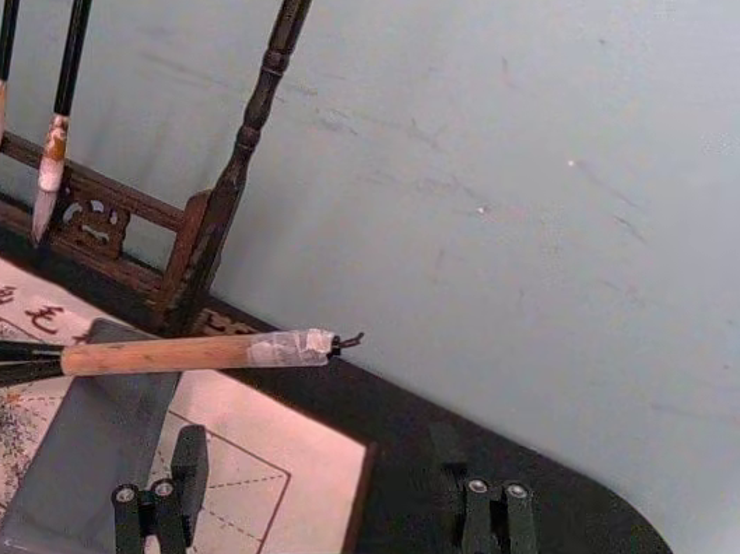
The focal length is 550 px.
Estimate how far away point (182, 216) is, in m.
0.312
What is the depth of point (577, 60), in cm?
33.5
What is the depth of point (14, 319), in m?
0.346
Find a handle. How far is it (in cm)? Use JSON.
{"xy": [297, 347], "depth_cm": 21.4}
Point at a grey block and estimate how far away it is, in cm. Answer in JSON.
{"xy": [51, 553], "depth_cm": 17.3}
